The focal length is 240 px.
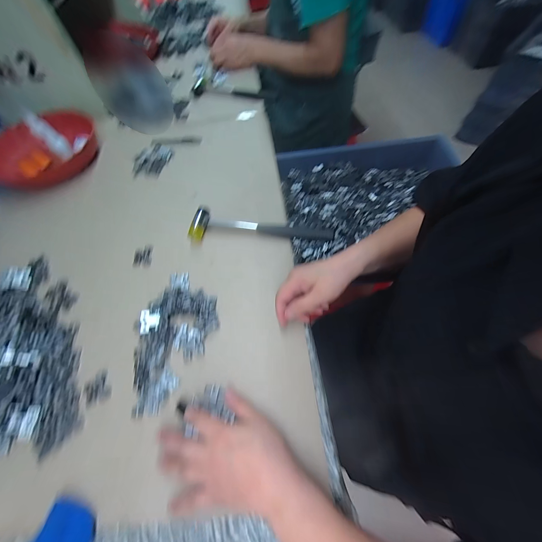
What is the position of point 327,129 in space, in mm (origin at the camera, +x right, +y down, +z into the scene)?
(210, -527, 885)

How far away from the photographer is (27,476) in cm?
28.3

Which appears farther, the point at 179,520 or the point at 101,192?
the point at 101,192

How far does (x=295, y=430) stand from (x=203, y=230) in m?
0.330

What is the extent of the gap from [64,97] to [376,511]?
1149 millimetres

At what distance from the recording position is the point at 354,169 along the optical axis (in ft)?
2.456

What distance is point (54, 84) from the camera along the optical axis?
0.625 metres

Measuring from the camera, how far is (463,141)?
1.462 m

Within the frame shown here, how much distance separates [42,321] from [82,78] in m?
0.654

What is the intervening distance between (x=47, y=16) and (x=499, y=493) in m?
0.994

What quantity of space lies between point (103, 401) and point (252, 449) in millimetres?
219

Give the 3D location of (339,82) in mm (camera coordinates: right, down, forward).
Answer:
(220, -602, 759)

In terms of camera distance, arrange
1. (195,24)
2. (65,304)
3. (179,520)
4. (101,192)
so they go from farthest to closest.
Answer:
(195,24) → (101,192) → (65,304) → (179,520)

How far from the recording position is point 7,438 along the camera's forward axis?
0.944 feet

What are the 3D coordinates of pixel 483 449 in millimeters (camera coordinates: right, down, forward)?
(144, 121, 162)

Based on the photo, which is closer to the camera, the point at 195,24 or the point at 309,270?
the point at 309,270

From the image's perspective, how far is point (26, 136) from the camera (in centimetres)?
60.5

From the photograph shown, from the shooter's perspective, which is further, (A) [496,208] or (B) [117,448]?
(B) [117,448]

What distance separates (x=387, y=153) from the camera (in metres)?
0.738

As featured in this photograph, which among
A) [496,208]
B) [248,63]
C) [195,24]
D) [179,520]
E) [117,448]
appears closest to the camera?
[496,208]

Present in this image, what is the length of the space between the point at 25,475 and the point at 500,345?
0.499m

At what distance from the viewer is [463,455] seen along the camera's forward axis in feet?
0.575

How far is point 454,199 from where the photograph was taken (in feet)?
0.770
